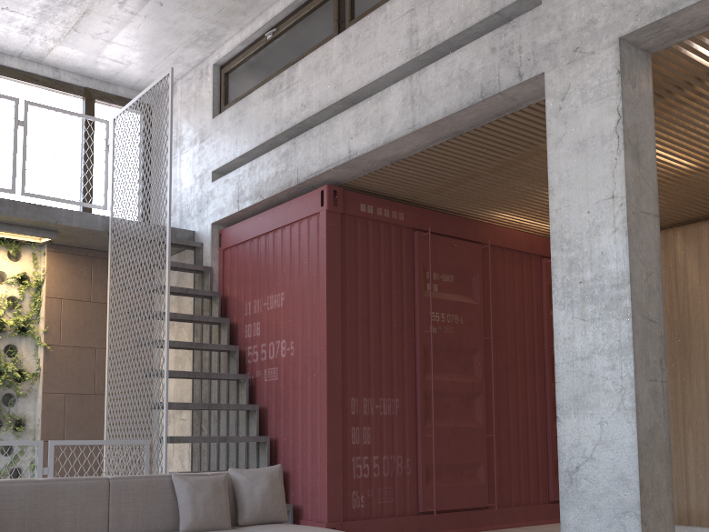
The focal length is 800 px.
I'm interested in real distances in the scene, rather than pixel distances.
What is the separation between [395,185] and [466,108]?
169 centimetres

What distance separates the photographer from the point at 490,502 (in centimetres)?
766

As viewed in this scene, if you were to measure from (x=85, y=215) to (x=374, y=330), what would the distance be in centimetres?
315

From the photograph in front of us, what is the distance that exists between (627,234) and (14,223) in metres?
5.79

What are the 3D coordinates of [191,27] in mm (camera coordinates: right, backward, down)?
(-1640, -8319, -2373)

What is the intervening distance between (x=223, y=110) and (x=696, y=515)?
6.42 meters

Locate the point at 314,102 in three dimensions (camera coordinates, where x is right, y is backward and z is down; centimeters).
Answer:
(-34, -713, -141)

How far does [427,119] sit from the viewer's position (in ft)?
19.4

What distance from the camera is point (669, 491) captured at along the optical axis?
14.2 ft

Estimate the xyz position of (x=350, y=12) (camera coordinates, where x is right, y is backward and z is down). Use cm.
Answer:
(-4, -701, -212)

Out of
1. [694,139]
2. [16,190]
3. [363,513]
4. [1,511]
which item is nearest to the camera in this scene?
[1,511]

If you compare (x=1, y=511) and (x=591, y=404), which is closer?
(x=1, y=511)

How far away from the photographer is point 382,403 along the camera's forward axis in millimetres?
7031

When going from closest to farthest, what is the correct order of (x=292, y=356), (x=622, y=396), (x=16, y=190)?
(x=622, y=396) < (x=292, y=356) < (x=16, y=190)

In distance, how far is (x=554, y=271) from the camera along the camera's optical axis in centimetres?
483

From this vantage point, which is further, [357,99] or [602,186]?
[357,99]

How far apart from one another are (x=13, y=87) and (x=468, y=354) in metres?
5.62

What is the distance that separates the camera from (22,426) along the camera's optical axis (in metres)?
8.21

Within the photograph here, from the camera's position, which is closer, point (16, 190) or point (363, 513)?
point (363, 513)

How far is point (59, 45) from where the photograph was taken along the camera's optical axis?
8.65 m

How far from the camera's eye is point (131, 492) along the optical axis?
172 inches

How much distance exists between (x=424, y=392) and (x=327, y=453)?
1247 millimetres

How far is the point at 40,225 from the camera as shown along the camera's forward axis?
25.7 feet
